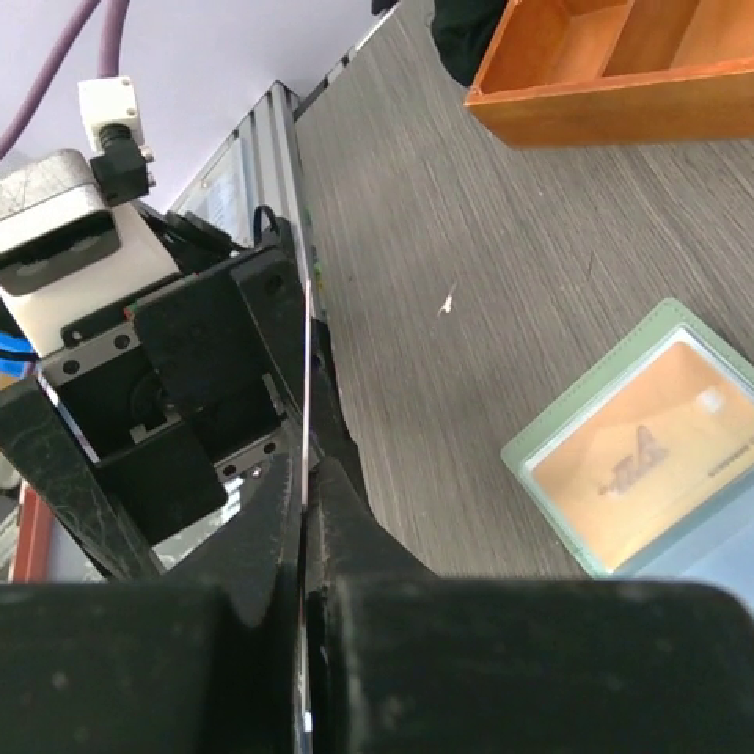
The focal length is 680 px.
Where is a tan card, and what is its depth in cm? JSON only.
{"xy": [679, 432], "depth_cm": 26.9}
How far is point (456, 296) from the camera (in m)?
0.415
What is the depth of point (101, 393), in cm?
25.1
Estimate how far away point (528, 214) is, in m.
0.392
